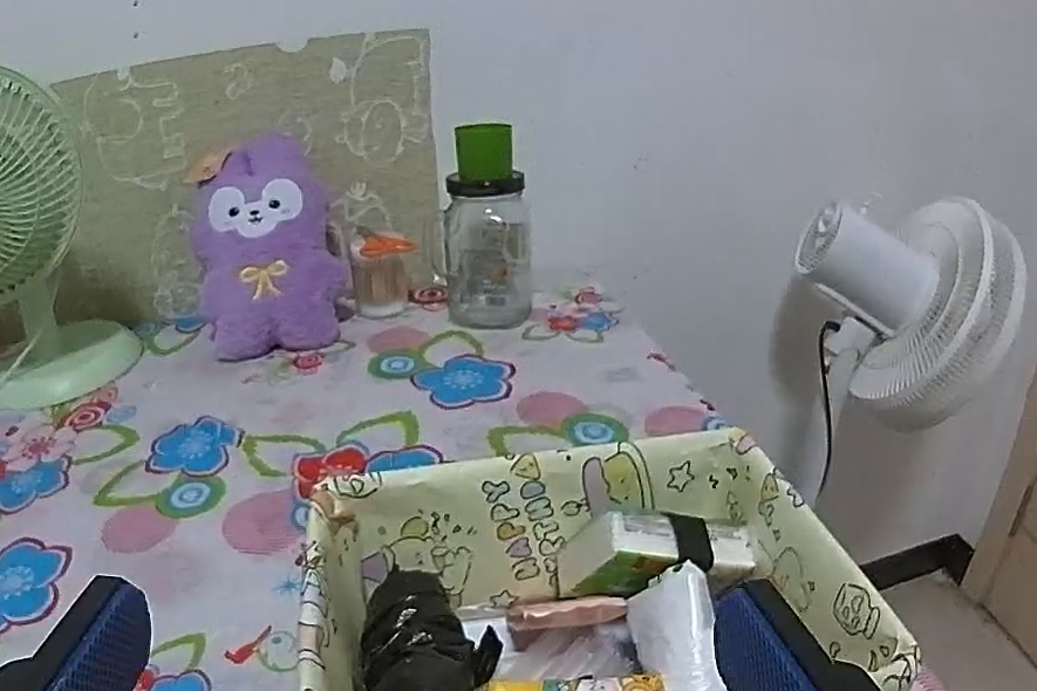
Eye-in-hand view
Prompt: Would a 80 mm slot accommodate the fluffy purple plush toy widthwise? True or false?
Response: False.

